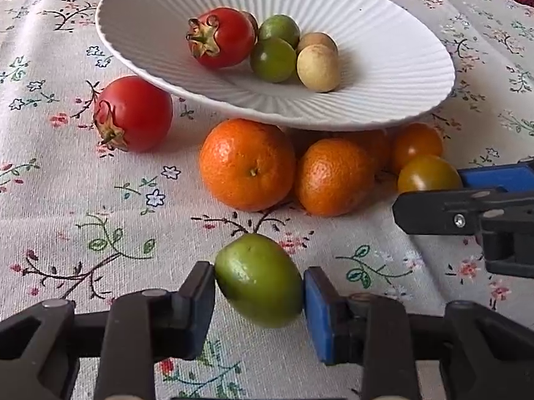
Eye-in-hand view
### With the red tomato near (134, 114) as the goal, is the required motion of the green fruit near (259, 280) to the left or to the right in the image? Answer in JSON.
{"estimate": "left"}

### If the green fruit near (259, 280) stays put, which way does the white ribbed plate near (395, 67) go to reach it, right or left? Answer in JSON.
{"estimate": "left"}

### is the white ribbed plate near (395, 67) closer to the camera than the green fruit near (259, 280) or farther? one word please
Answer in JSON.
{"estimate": "farther"}

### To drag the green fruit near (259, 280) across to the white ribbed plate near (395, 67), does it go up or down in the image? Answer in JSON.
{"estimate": "up"}

